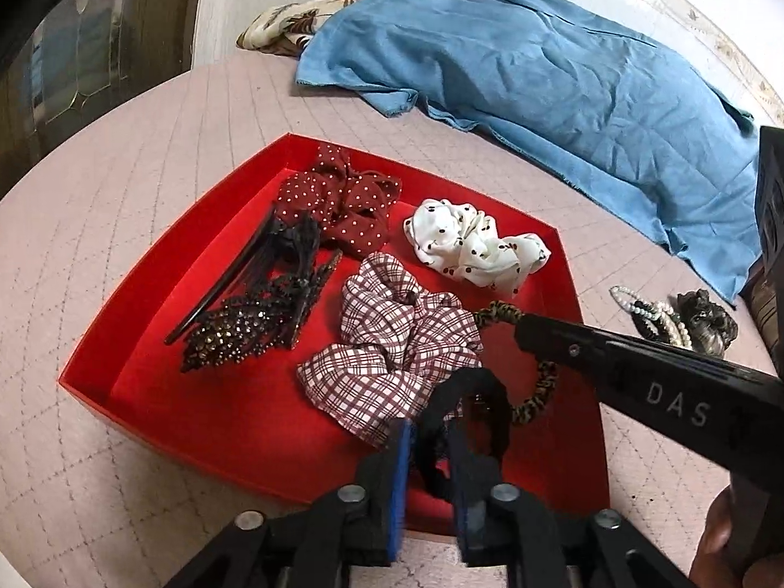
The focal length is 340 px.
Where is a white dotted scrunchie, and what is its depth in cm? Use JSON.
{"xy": [477, 244], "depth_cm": 18.8}
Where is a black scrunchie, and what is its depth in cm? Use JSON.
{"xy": [493, 405], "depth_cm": 14.2}
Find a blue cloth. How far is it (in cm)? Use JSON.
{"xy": [542, 85], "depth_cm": 37.7}
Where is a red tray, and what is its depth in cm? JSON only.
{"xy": [160, 282], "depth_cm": 12.6}
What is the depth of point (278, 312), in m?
0.13
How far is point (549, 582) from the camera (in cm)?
4.9
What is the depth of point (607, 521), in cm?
6.3
